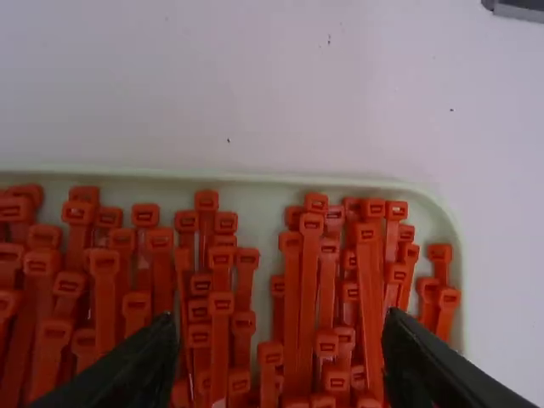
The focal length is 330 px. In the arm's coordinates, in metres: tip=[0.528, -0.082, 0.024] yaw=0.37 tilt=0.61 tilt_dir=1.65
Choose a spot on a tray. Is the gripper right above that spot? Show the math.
Tray: at (255, 189)
Spot straight below the gripper: (260, 304)
Error right in the picture ≈ -0.002 m
Error up in the picture ≈ 0.048 m
Picture right, in the arm's axes = (cos(yaw), sin(yaw)) = (cos(0.37), sin(0.37)) = (0.932, 0.362)
Picture up, in the arm's axes = (-sin(yaw), cos(yaw)) = (-0.362, 0.932)
Move = error right * picture right + error up * picture up = -0.002 * (0.932, 0.362) + 0.048 * (-0.362, 0.932) = (-0.019, 0.044) m
Target = tip + move = (0.528, -0.082) + (-0.019, 0.044) = (0.509, -0.038) m
Length of the move = sqrt((-0.019)^2 + 0.044^2) = 0.048 m
Lined up (within 0.02 m)? 0.048 >= 0.02, so no
